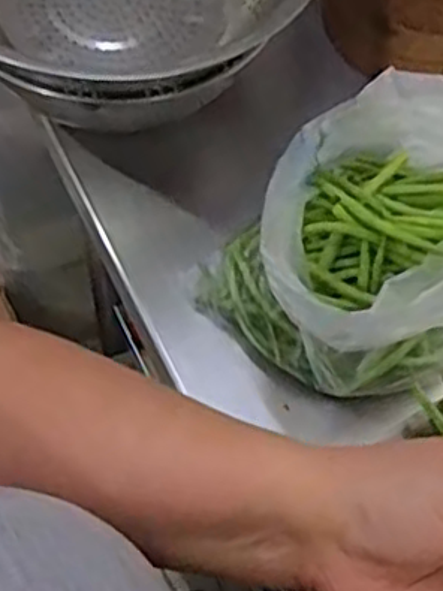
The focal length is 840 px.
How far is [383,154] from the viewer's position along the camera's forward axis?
1.631ft

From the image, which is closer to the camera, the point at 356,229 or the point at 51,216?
the point at 356,229

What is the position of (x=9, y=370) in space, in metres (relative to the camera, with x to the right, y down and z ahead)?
(-0.084, 0.030, 0.334)

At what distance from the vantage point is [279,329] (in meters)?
0.487

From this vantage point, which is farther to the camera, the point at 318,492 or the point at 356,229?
the point at 356,229

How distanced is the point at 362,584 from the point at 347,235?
8.47 inches

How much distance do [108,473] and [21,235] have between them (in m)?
0.658

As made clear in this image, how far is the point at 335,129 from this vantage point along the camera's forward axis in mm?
448

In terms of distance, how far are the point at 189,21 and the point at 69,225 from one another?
0.384 metres

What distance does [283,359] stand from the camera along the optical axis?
1.607ft

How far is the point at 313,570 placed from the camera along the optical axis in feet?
0.999

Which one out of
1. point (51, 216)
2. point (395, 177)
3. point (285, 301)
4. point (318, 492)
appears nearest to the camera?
point (318, 492)

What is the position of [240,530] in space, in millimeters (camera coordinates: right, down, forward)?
(7, 90, 313)

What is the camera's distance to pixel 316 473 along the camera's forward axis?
31.1cm

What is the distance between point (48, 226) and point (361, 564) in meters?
0.695

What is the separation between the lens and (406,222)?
18.18 inches

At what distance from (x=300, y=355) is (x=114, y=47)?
0.232 m

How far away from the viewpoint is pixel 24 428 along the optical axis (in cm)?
31.7

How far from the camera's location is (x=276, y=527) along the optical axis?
1.014ft

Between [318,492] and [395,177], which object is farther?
[395,177]

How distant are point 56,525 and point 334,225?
0.256 m

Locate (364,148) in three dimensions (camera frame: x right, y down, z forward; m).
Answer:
(0.080, -0.081, 0.485)

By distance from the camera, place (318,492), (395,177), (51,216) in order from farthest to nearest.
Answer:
(51,216)
(395,177)
(318,492)
